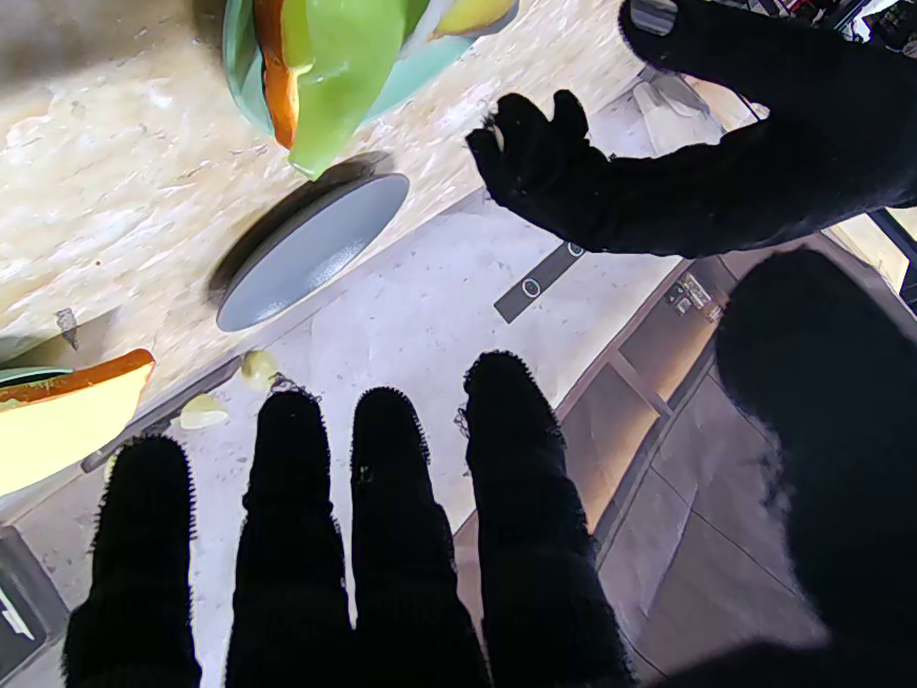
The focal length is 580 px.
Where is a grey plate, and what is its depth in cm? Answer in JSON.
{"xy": [320, 239], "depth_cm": 45.3}
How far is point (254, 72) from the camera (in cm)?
19.7
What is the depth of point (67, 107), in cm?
17.6
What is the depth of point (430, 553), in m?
0.11
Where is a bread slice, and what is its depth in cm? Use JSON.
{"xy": [6, 434], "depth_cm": 29.8}
